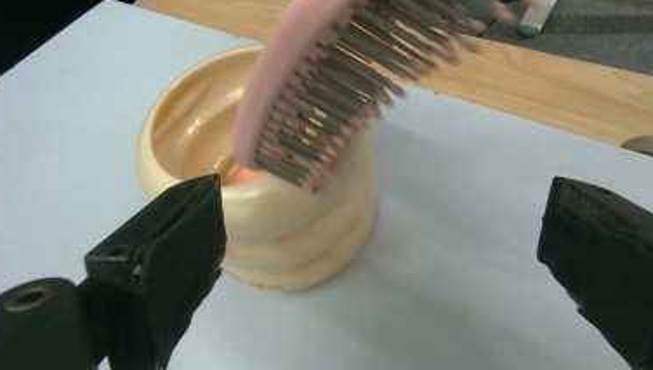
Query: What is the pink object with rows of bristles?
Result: It is a hairbrush.
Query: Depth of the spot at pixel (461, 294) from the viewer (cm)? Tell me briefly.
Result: Roughly 19.8 centimeters from the viewpoint.
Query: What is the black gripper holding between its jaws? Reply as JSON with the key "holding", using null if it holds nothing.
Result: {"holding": null}
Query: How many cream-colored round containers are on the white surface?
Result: There is one cream-colored round container.
